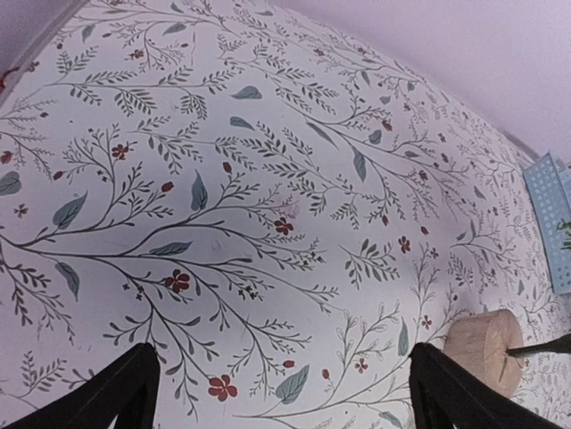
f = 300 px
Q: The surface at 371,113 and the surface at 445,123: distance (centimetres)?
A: 17
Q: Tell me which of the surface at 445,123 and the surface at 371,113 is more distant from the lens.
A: surface at 445,123
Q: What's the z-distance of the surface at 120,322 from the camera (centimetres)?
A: 16
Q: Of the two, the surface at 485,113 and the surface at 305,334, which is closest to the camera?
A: surface at 305,334
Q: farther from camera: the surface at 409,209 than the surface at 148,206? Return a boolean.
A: true
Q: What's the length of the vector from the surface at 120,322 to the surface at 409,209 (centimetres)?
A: 28
